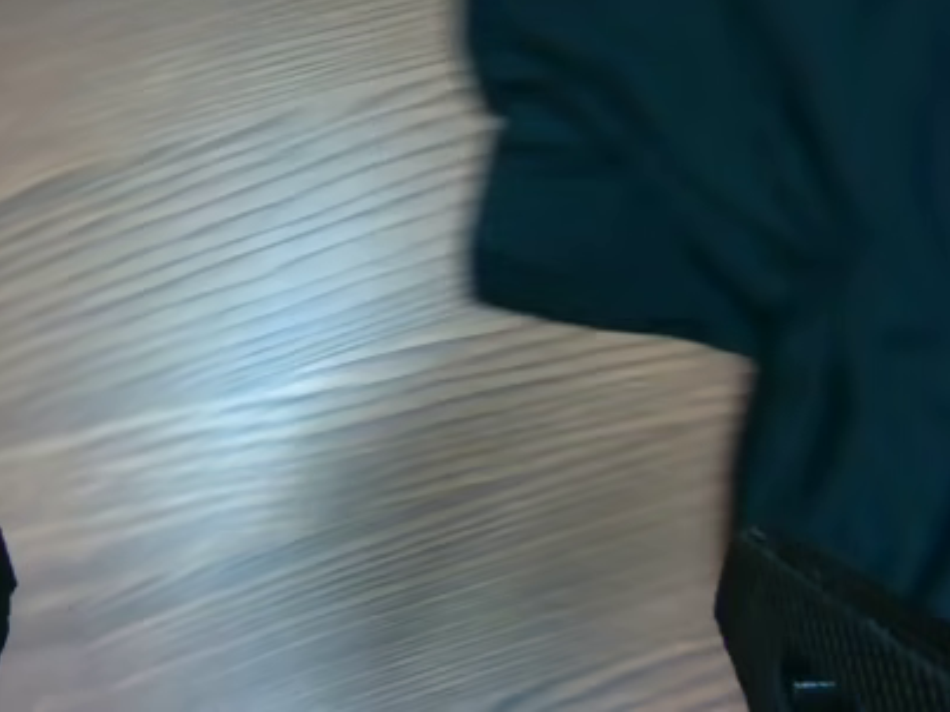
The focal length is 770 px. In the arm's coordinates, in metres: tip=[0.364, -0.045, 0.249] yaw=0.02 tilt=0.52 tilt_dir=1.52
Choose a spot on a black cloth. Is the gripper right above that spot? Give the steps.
Black cloth: at (797, 50)
Where the gripper would land: (345, 412)
Error right in the picture ≈ 0.220 m
Error up in the picture ≈ 0.175 m
Picture right, in the arm's axes = (cos(yaw), sin(yaw)) = (cos(0.02), sin(0.02)) = (1.000, 0.020)
Picture up, in the arm's axes = (-sin(yaw), cos(yaw)) = (-0.020, 1.000)
Move = error right × picture right + error up × picture up = 0.220 × (1.000, 0.020) + 0.175 × (-0.020, 1.000) = (0.216, 0.179) m
New position = tip + move = (0.364, -0.045) + (0.216, 0.179) = (0.580, 0.134) m
Distance to move = √(0.216² + 0.179²) = 0.281 m
Lined up (within 0.02 m)? 0.281 ≥ 0.02, so no
